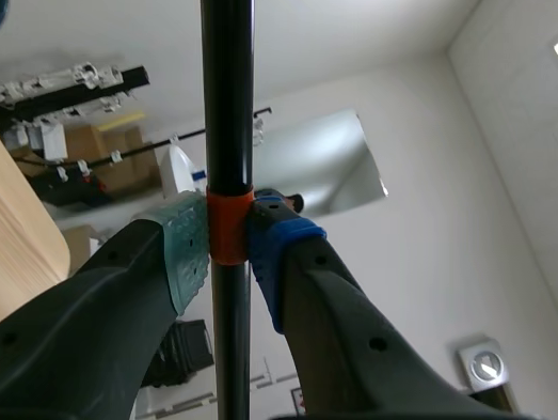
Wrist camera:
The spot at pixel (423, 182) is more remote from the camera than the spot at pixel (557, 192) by 0.5 metres.
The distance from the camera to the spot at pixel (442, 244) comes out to 2.6 metres.
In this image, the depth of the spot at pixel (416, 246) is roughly 2.6 metres.
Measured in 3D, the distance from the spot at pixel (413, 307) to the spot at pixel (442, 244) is 0.4 metres.
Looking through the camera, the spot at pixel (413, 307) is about 2.6 metres away.
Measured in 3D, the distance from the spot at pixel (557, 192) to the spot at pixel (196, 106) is 2.1 metres.
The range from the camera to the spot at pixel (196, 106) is 2.5 metres.
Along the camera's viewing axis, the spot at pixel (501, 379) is 2.5 metres out.
